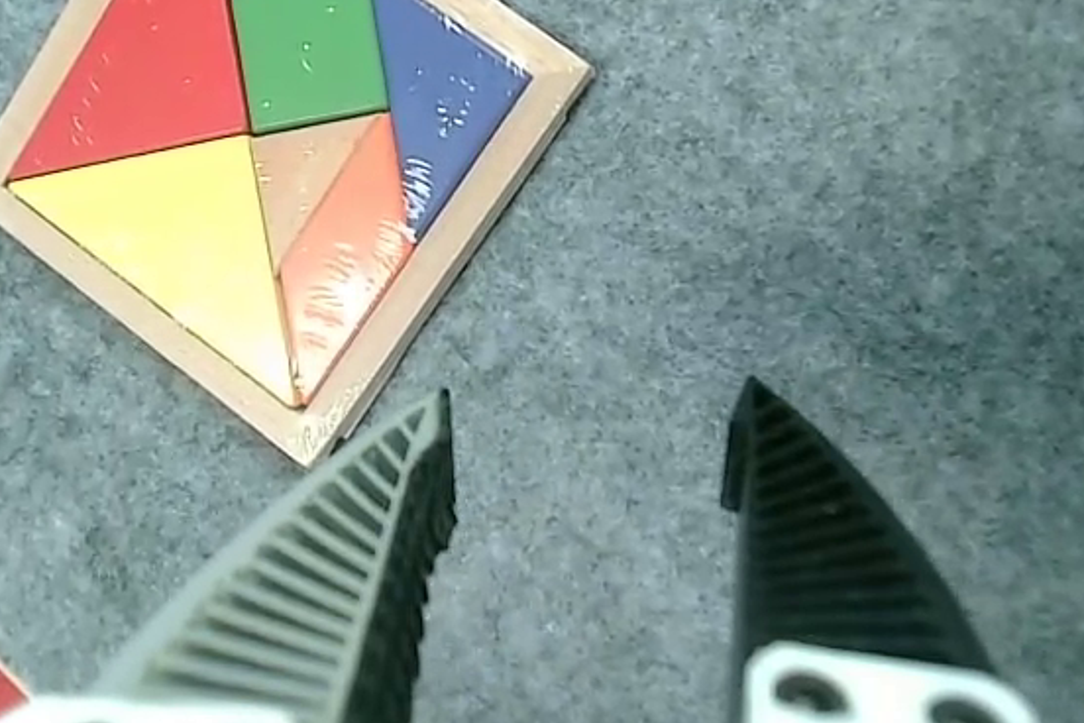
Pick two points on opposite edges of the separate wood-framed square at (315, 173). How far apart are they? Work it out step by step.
Physical size: about 11.9 cm
Edge pixels: (68, 3), (458, 271)
Size in pixels = sqrt((458 - 68)^2 + (271 - 3)^2) = 473 px
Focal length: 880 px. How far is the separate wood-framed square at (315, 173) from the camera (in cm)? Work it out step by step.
Depth = focal length * physical size / size in pixels = 880 * 11.9 / 473 = 22.1 cm
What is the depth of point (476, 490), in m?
0.218
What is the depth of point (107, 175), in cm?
22.0
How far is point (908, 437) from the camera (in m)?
0.204
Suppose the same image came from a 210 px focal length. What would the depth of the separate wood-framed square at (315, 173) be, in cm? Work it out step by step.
Depth = focal length * physical size / size in pixels = 210 * 11.9 / 473 = 5.3 cm
